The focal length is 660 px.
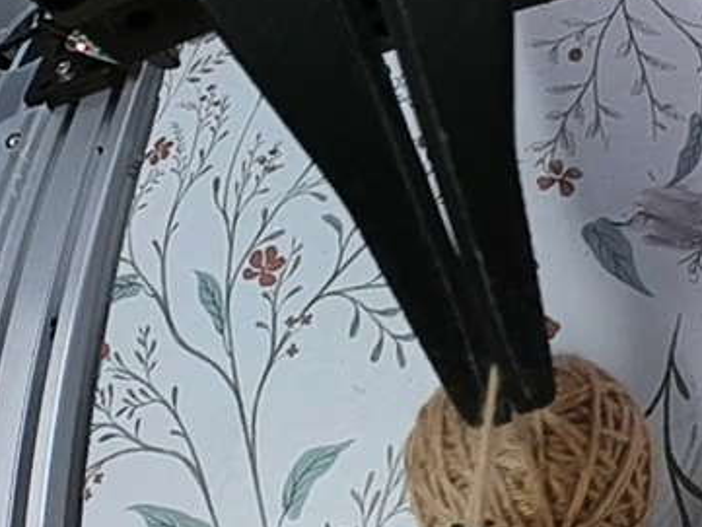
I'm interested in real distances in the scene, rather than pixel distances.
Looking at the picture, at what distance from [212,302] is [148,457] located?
0.189ft

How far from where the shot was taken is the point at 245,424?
0.20 metres

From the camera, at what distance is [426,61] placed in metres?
0.07

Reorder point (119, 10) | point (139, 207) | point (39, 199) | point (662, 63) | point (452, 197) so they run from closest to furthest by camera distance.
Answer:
point (452, 197), point (119, 10), point (662, 63), point (139, 207), point (39, 199)

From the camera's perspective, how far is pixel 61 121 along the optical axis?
1.071 ft

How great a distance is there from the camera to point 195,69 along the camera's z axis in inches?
12.23

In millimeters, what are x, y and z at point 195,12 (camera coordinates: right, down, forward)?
(-29, -43, 110)

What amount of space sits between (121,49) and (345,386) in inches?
4.57

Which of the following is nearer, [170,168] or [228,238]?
[228,238]

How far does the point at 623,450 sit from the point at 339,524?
85mm

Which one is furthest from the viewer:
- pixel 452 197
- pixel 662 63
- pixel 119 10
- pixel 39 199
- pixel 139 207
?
pixel 39 199

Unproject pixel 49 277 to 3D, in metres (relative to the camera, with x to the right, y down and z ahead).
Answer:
(-0.128, 0.007, 0.263)

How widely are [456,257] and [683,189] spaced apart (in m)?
0.15

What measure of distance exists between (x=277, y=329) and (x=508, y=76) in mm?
153

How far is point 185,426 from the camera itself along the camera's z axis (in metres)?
0.20

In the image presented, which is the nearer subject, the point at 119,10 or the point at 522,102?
the point at 119,10

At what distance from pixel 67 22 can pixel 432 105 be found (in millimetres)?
62

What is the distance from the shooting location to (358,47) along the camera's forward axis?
73 mm

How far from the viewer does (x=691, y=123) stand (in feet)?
0.67

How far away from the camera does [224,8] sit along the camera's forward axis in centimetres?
7.4

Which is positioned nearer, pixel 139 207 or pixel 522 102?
pixel 522 102

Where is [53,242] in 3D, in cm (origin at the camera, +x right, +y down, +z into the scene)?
(-13.2, -0.8, 27.4)

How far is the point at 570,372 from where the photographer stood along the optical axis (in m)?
0.12
